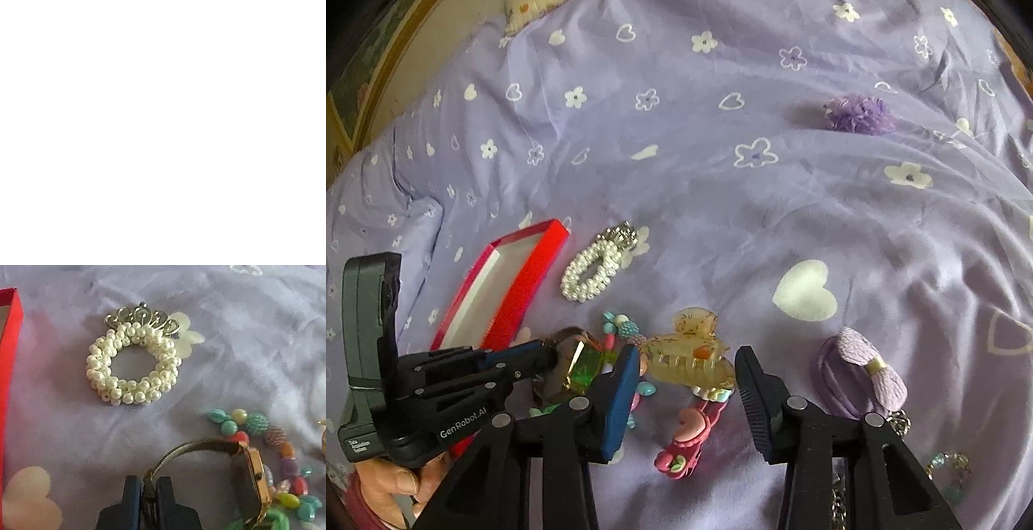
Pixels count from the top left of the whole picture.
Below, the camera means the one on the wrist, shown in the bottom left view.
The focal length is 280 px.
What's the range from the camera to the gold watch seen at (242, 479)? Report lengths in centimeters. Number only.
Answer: 12.5
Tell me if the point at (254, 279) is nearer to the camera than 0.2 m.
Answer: nope
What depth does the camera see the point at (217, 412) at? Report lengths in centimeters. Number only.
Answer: 15.8
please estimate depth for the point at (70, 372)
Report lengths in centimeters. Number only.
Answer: 16.4
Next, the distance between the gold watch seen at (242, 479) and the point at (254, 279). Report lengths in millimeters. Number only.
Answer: 204
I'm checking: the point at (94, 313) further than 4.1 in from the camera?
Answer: yep
